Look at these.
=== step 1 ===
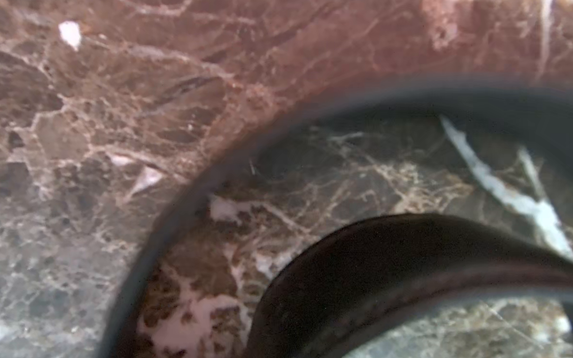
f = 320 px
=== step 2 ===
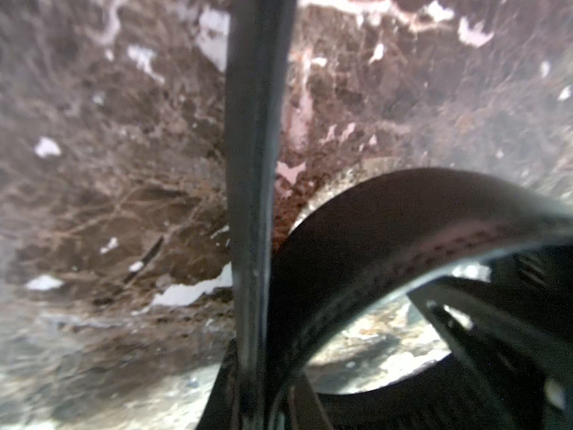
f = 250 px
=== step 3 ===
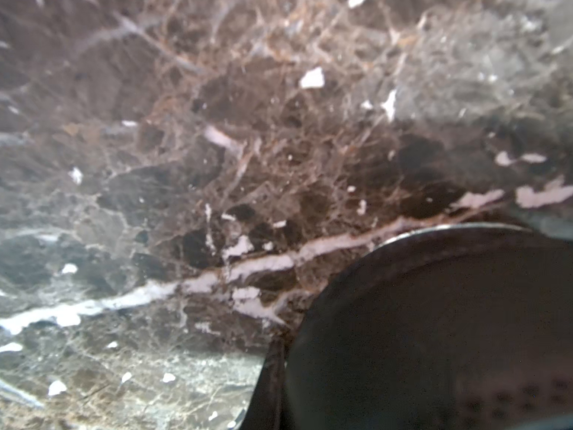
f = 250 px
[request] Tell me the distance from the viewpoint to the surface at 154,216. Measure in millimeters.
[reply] 69
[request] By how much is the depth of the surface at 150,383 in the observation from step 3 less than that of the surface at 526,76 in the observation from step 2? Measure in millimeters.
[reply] 29
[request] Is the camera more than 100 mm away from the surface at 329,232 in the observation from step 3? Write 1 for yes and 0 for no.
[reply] 0
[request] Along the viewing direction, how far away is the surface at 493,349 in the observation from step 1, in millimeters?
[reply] 101
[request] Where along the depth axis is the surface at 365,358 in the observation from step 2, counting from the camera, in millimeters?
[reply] 138
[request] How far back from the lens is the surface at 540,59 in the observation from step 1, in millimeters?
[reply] 103
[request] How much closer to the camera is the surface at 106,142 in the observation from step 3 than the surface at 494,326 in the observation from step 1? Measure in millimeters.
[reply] 39
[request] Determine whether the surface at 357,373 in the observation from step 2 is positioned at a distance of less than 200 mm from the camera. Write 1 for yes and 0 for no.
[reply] 1
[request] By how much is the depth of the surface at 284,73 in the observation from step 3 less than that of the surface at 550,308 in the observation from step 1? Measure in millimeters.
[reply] 50
